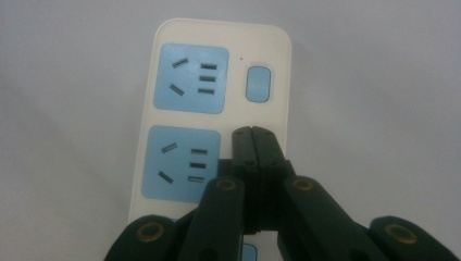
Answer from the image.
Question: Please state where the blue switch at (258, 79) is relative to the camera as three numbers (x, y, z) in cm, using axes x right, y down, z forward.
Answer: (1.4, -2.5, 11.6)

Question: Report x, y, z in cm for the power strip, relative to the camera, with axes x right, y down, z forward.
Answer: (-0.6, -2.3, 11.6)

